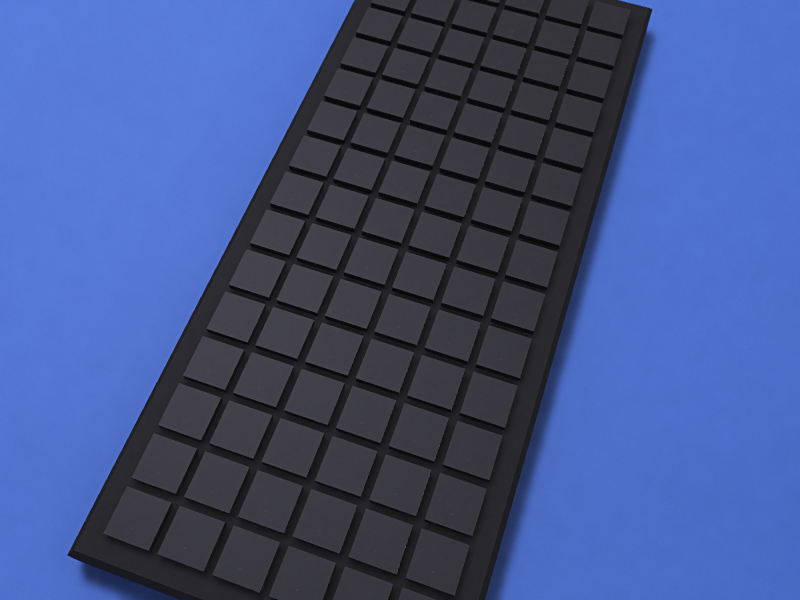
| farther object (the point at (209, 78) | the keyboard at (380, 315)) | the point at (209, 78) |
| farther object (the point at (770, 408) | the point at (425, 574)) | the point at (770, 408) |
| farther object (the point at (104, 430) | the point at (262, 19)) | the point at (262, 19) |
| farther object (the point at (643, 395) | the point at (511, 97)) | the point at (511, 97) |
